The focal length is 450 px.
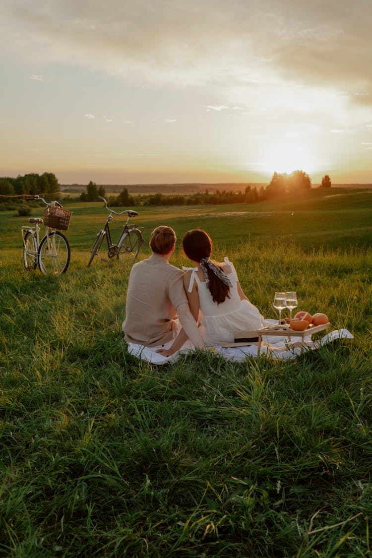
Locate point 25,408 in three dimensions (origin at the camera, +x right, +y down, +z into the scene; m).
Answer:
(-1.37, 1.11, 3.89)

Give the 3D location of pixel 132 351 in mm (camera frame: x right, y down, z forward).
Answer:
(-587, 795, 4957)

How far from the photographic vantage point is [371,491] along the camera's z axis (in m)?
2.82

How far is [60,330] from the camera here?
18.3 ft

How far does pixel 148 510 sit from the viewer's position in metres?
2.73

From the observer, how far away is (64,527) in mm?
2607

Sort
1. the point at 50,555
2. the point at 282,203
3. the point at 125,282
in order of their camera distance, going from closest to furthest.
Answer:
1. the point at 50,555
2. the point at 125,282
3. the point at 282,203

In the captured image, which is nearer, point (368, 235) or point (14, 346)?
point (14, 346)

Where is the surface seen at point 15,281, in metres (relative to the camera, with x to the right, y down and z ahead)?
(-3.47, 0.05, 9.24)

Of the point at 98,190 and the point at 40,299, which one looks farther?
the point at 98,190

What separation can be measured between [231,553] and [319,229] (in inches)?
1094

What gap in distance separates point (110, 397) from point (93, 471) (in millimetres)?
1059

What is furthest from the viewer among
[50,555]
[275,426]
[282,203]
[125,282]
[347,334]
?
[282,203]

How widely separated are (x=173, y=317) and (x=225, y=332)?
0.73m

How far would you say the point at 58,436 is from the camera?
3406 millimetres

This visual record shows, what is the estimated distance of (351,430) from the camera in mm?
3387

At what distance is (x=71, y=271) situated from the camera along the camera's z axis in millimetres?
10516

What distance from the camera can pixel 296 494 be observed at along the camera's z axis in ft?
9.32

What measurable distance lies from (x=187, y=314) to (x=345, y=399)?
1.80 m

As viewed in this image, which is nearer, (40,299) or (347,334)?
(347,334)

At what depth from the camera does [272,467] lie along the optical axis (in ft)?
9.73

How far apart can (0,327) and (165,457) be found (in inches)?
158

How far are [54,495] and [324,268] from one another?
7.75 meters
